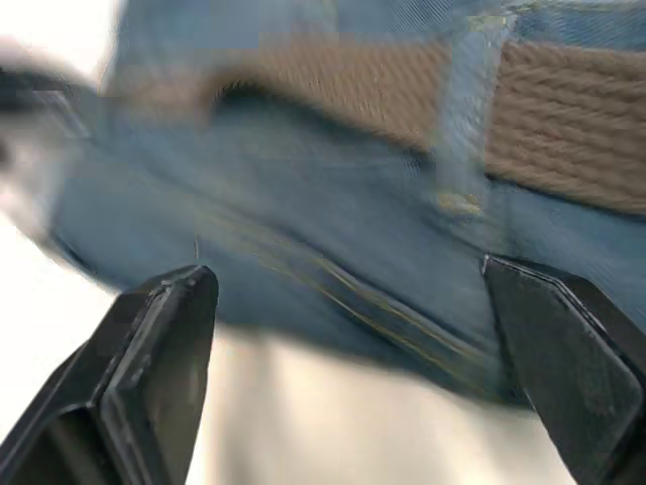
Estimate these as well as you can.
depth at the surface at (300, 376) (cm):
11.6
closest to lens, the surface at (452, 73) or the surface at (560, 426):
surface at (560, 426)
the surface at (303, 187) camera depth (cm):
12.3
